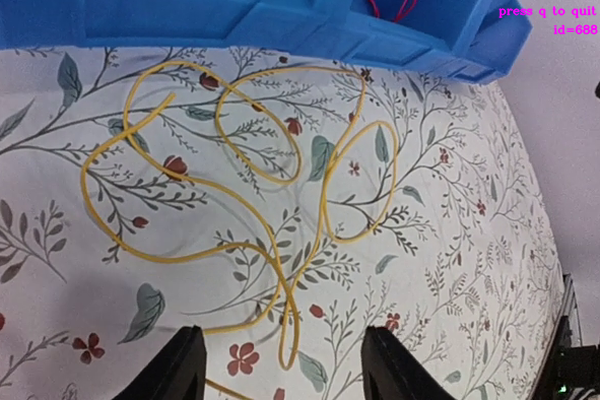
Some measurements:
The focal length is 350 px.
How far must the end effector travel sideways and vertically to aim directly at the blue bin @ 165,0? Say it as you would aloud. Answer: Five centimetres left, nine centimetres up
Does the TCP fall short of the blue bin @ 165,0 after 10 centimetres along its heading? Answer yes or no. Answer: No
